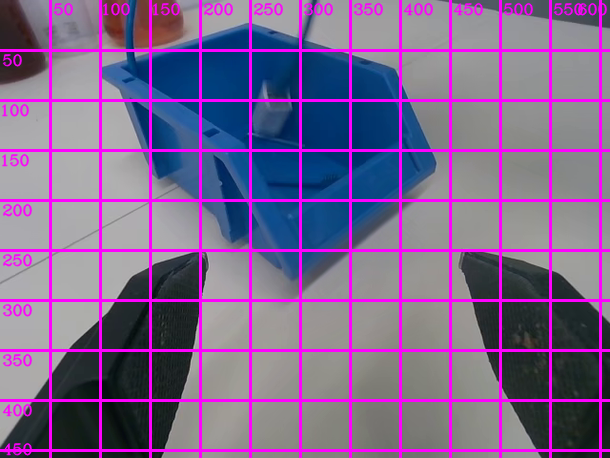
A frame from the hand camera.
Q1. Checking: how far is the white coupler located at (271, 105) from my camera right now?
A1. Approximately 27.2 cm.

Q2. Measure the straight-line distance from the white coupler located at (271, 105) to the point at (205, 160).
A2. Approximately 9.4 cm.

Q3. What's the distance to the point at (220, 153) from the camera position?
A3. Approximately 16.8 cm.

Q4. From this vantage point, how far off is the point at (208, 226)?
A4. Approximately 24.8 cm.

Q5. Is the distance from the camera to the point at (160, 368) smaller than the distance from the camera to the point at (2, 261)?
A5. Yes.

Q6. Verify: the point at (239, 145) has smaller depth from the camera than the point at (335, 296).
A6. Yes.

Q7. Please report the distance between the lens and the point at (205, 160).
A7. Approximately 20.0 cm.

